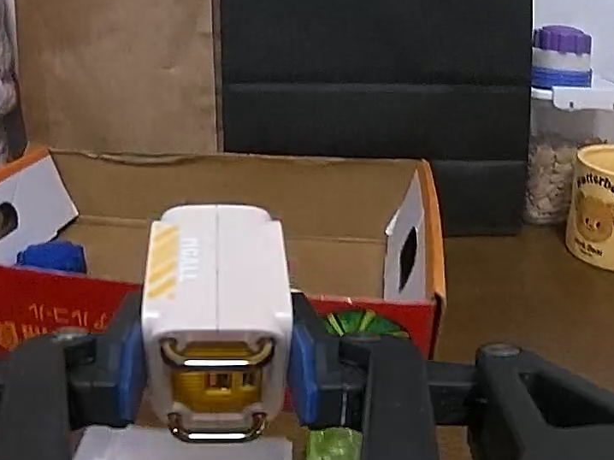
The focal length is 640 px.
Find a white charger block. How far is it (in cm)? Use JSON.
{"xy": [216, 275], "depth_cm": 13.2}
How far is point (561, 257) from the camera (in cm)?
45.3
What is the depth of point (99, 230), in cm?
56.1
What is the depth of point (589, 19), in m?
0.56
